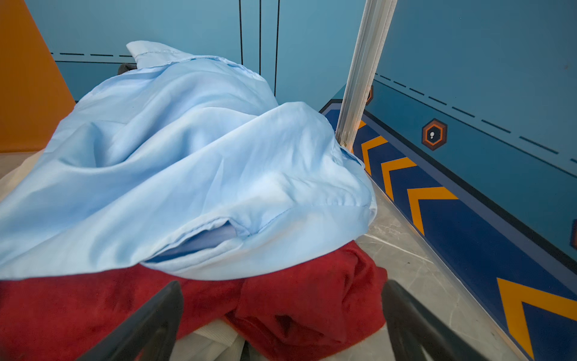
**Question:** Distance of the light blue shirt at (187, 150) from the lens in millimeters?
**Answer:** 166 mm

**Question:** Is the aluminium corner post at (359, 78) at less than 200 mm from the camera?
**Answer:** No

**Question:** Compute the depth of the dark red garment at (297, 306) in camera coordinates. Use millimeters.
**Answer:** 157 mm

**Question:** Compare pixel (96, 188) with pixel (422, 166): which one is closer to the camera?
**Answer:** Pixel (96, 188)

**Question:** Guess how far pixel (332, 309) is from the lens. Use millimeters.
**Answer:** 171 mm

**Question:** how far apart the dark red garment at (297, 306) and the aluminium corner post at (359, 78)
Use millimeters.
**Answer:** 468 mm

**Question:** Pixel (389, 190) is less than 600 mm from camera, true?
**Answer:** Yes

